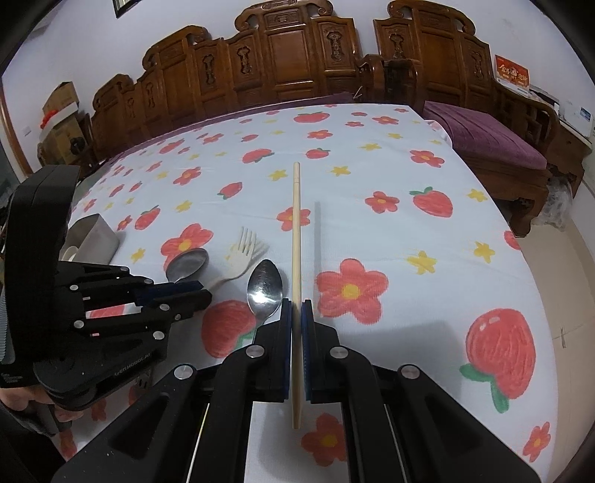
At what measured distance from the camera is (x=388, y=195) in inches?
9.03

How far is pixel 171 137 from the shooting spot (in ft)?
1.917

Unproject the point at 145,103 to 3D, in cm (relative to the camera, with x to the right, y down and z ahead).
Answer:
(-101.2, -99.2, 105.3)

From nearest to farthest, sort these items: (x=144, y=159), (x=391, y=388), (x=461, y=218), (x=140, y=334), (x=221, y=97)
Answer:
(x=391, y=388)
(x=140, y=334)
(x=461, y=218)
(x=144, y=159)
(x=221, y=97)

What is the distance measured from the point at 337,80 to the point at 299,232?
3.686ft

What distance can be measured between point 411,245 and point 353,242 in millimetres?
53

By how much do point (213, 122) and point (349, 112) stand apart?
83.2 cm

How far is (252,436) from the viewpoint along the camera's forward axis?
0.108m

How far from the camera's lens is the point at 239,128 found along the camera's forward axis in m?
0.466

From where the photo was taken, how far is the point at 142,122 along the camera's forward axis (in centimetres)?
113.7

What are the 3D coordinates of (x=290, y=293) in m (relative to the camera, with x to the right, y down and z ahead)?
(-0.004, 0.033, 0.174)

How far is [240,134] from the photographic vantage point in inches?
17.17

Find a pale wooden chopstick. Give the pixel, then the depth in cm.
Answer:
(296, 237), 15.8 cm

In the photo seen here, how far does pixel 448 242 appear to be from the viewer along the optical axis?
177 mm

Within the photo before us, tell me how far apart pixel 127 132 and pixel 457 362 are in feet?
6.480

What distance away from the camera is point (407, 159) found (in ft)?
0.900

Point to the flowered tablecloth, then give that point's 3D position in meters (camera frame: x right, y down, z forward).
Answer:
(408, 223), at (0.108, -0.026, 0.200)

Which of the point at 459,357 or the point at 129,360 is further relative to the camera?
the point at 459,357

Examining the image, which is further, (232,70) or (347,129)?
(232,70)

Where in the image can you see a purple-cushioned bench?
(491, 137)
